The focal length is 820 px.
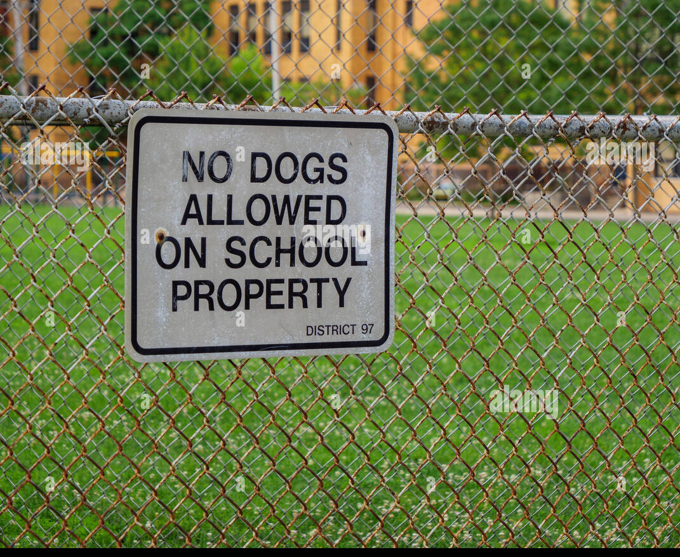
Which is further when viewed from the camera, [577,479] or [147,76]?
[577,479]

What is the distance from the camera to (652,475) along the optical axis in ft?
15.5

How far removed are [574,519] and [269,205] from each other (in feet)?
9.09

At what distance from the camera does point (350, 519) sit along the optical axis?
415 centimetres

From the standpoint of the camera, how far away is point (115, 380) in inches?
265

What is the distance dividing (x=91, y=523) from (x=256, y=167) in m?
2.55

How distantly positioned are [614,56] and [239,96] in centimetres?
1386

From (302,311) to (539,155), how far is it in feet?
3.62

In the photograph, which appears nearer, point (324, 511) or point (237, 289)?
point (237, 289)

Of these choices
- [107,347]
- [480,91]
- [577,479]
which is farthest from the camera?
[480,91]

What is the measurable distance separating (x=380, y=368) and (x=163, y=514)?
3.39 meters

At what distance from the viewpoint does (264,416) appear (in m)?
5.84

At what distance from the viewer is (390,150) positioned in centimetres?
233

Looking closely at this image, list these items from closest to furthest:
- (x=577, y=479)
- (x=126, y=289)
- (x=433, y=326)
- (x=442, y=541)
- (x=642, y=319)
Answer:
(x=126, y=289)
(x=433, y=326)
(x=442, y=541)
(x=577, y=479)
(x=642, y=319)

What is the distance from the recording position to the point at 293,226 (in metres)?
2.22

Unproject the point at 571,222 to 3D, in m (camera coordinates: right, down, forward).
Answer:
(4.98, -1.20, 17.66)

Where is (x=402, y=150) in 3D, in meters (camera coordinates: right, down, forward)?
(0.21, -0.43, 2.76)

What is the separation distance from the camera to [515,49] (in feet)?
88.1

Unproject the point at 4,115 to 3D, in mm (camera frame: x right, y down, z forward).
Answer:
(-858, -415, 2088)

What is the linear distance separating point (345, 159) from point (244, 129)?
298mm

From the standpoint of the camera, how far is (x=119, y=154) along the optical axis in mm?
2329

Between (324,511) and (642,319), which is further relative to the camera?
(642,319)

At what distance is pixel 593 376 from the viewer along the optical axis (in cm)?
690
